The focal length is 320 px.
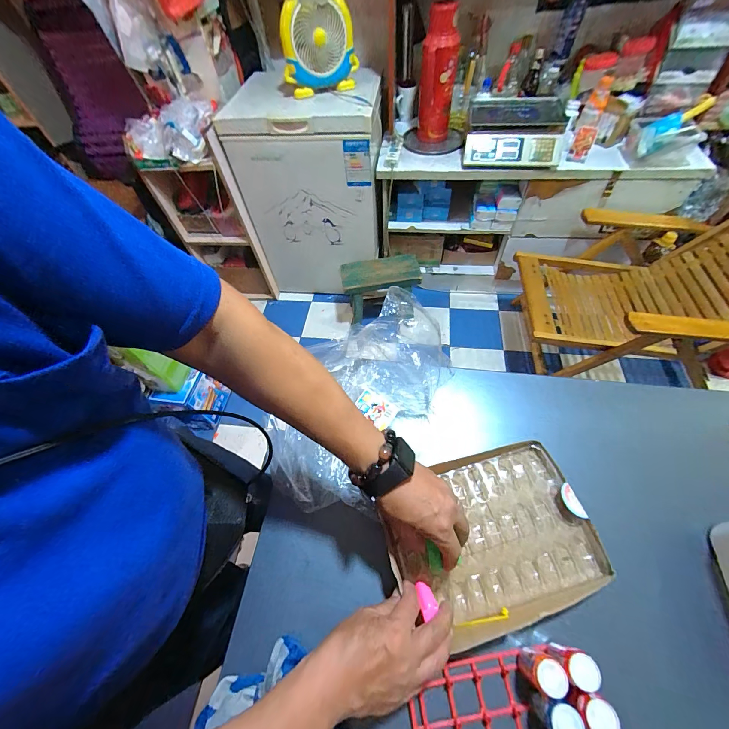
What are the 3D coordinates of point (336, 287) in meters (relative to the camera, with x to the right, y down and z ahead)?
(-0.146, -0.399, 1.651)

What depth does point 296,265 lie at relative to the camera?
1.581 metres

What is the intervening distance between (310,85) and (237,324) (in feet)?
4.303

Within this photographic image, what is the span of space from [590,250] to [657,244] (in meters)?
0.302

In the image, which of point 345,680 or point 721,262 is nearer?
point 345,680

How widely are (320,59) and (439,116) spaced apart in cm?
47.9

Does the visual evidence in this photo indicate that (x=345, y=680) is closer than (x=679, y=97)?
Yes

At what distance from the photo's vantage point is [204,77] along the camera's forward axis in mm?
1208

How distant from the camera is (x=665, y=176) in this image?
1116 millimetres

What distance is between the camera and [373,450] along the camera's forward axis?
1.072ft

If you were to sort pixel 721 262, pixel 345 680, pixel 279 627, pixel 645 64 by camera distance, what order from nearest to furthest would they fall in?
pixel 345 680
pixel 279 627
pixel 645 64
pixel 721 262

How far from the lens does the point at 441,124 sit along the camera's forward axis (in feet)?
4.166

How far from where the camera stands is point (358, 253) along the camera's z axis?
4.855ft

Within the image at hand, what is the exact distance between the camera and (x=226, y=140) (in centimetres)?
116.5

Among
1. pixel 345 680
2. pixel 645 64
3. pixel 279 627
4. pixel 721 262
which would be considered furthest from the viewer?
pixel 721 262

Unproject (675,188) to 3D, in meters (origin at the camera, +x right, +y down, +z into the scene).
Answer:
(1.114, -0.630, 1.134)

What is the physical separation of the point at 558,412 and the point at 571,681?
1.104 feet

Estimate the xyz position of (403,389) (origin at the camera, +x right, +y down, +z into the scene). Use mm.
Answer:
(66, 41, 531)

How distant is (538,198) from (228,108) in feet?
4.261

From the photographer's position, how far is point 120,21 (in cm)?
106.7

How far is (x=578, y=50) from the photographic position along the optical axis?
1.178 metres

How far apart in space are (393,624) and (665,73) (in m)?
1.731

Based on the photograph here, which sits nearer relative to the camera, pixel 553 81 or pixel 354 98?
pixel 354 98
